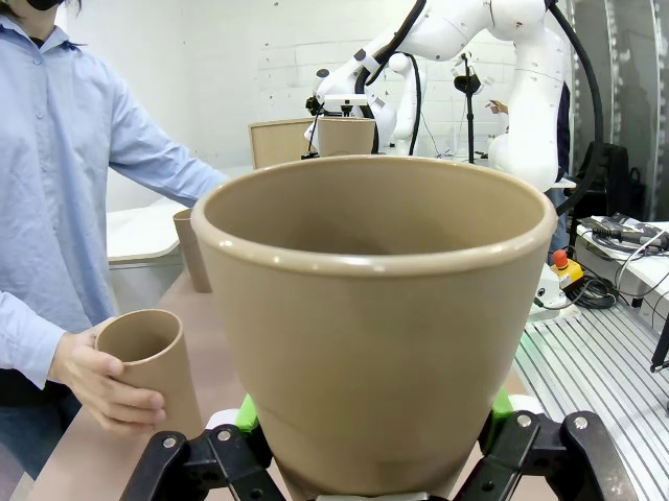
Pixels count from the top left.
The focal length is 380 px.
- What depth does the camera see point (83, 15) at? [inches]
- 54.4in
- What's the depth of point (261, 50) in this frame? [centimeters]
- 294.6cm
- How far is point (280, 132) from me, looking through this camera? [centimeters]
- 206.9cm
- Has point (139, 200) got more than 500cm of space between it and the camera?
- no
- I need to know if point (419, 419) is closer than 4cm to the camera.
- no
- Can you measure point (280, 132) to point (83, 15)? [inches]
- 53.6in
